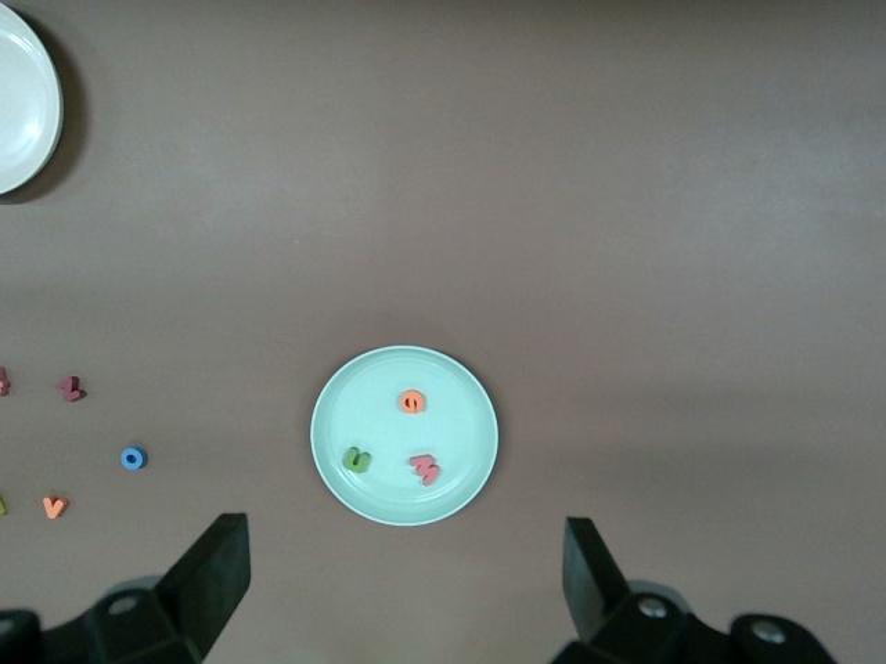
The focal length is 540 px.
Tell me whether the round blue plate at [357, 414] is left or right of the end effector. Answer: It's left for the round blue plate at [357, 414].
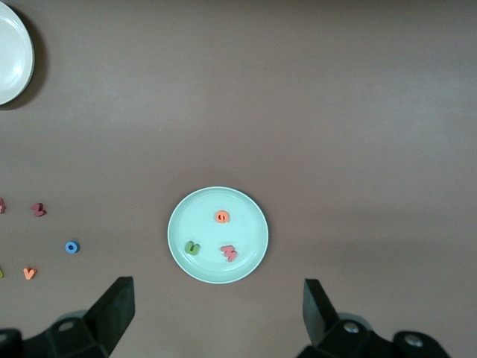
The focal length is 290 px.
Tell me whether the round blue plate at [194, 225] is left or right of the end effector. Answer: It's left for the round blue plate at [194, 225].
